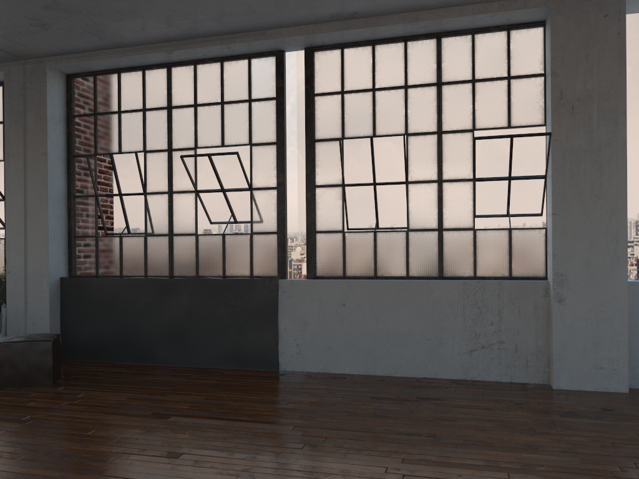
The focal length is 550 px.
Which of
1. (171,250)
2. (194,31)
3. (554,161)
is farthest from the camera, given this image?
(171,250)

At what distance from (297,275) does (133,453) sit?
30705 mm

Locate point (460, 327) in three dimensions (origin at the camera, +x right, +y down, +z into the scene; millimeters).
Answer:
(1260, 647, 4953)

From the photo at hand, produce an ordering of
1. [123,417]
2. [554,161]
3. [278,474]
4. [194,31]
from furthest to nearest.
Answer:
[194,31] > [554,161] > [123,417] > [278,474]

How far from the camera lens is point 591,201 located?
4.50 meters

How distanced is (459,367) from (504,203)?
5.17ft

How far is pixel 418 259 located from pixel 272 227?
149cm

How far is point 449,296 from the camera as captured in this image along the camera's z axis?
4975 mm

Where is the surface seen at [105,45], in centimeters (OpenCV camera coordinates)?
(-216, -212, 558)

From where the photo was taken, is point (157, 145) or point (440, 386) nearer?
point (440, 386)

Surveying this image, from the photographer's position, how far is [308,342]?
5.33 metres

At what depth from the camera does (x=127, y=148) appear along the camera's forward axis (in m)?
6.02

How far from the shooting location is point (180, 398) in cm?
440

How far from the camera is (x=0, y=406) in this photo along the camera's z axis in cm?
421

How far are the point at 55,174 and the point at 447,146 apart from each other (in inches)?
163

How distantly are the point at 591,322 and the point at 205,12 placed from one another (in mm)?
4191

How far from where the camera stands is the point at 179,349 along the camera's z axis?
18.7 ft

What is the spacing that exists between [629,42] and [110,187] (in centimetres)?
2040

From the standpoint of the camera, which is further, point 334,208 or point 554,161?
point 334,208

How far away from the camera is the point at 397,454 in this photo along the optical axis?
123 inches

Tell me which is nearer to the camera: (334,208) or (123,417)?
(123,417)

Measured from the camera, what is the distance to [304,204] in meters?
33.7

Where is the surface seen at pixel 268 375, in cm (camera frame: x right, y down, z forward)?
(-48, 113, 521)
